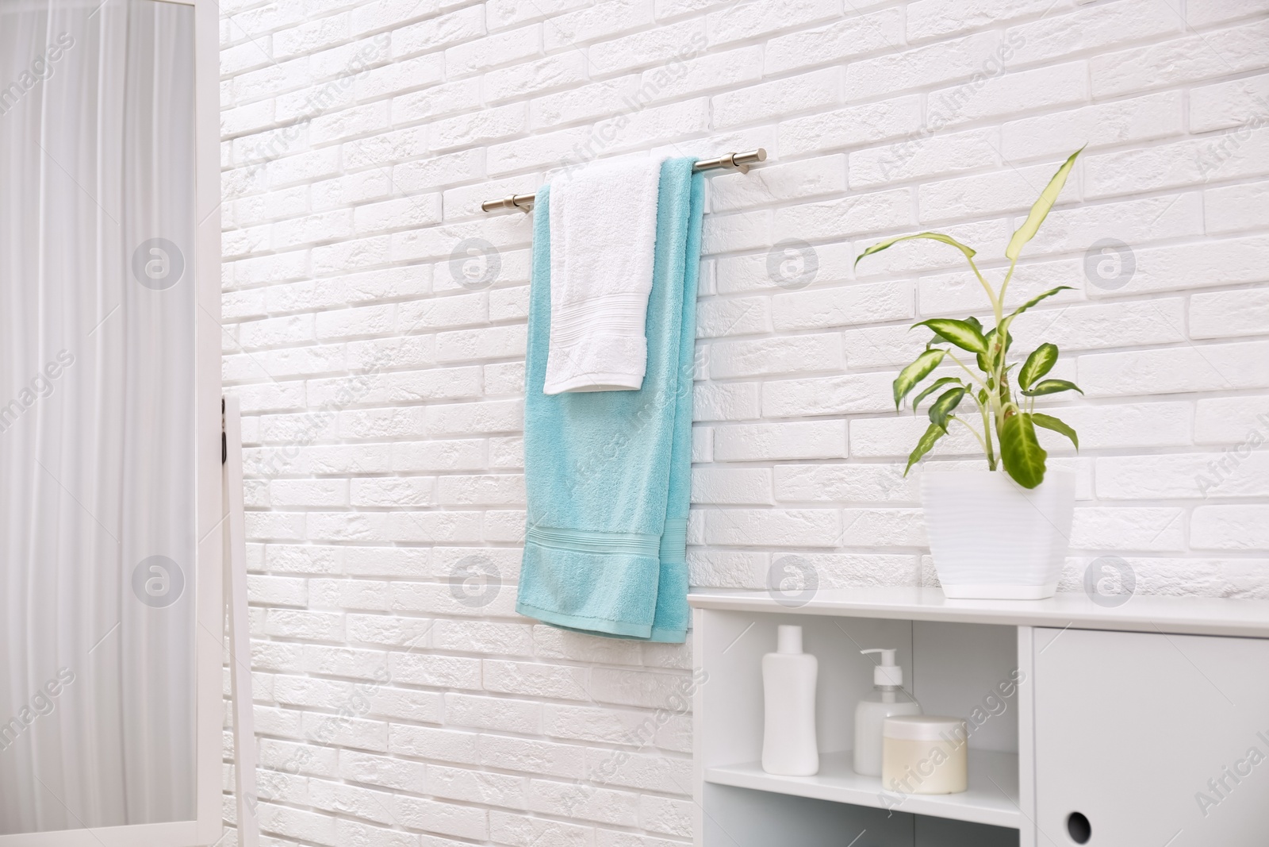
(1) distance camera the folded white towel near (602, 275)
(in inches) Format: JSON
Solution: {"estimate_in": 93.4}
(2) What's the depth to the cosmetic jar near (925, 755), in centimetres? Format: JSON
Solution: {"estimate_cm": 185.5}
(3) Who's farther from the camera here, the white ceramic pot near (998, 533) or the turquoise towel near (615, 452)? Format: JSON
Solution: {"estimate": "turquoise towel"}
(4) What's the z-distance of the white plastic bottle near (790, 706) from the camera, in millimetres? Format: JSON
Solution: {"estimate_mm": 1968}
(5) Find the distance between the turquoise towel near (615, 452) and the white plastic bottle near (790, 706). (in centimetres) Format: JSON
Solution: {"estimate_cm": 54.0}
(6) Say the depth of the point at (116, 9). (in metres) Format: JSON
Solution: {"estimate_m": 2.219}
